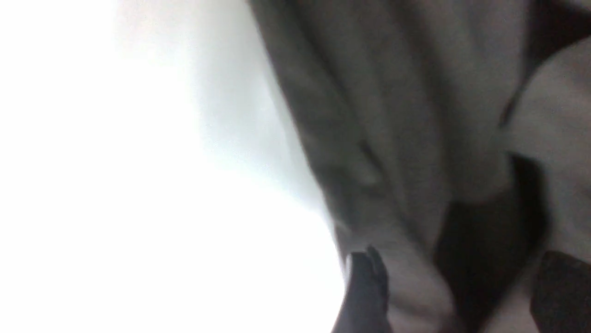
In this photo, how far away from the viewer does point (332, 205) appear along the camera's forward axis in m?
0.151

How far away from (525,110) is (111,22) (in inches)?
5.53

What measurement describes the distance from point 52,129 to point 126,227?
39 millimetres

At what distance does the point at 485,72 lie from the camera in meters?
0.144

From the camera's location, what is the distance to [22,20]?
0.416 ft

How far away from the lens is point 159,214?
0.142m

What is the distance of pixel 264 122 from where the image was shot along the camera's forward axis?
5.63 inches

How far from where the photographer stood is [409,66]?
14.3 centimetres

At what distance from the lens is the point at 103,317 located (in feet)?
0.475

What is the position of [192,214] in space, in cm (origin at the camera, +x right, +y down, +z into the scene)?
(-3.8, 1.4, 14.4)

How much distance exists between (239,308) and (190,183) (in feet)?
0.160

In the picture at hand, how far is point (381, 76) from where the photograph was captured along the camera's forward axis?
0.469ft

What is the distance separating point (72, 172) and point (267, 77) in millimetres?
70

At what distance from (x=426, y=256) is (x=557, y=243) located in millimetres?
45

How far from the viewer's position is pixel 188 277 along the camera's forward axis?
0.147 m

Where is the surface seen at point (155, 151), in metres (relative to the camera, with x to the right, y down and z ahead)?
(-0.049, -0.008, 0.139)

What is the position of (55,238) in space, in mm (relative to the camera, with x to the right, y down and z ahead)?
(-82, 21, 139)

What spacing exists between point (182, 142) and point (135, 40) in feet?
0.114
